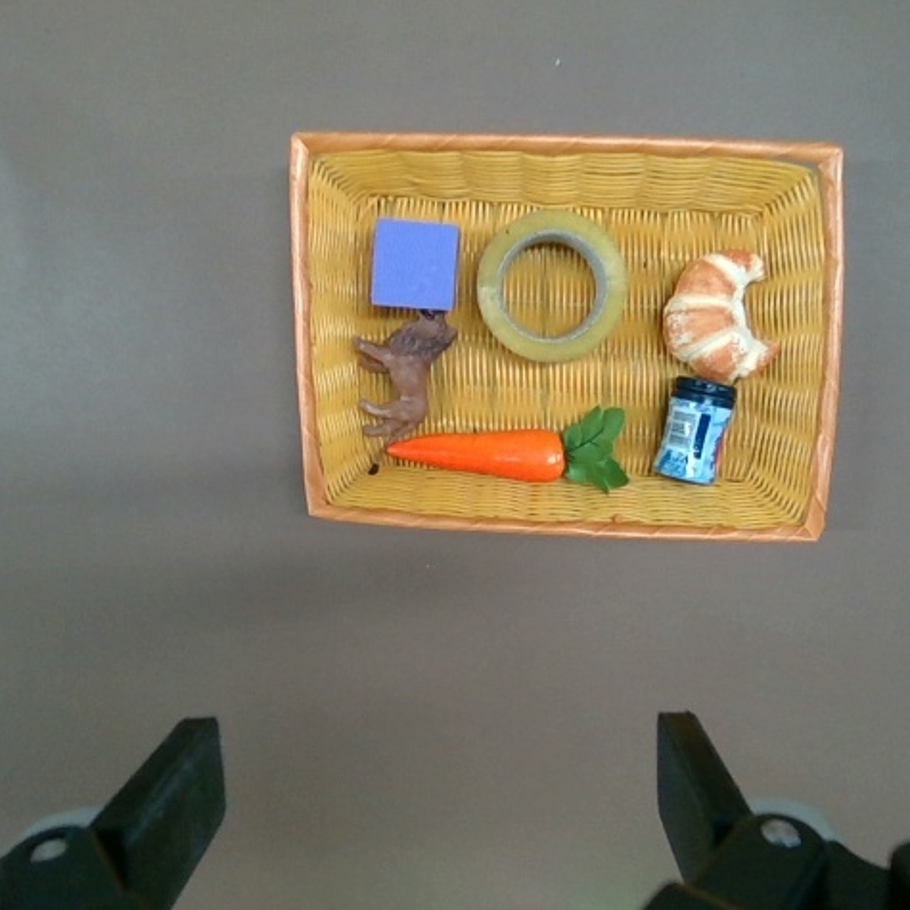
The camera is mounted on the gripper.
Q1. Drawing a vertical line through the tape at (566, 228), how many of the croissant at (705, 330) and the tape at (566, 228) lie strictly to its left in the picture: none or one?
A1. None

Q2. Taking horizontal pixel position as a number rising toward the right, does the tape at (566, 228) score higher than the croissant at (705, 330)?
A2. No

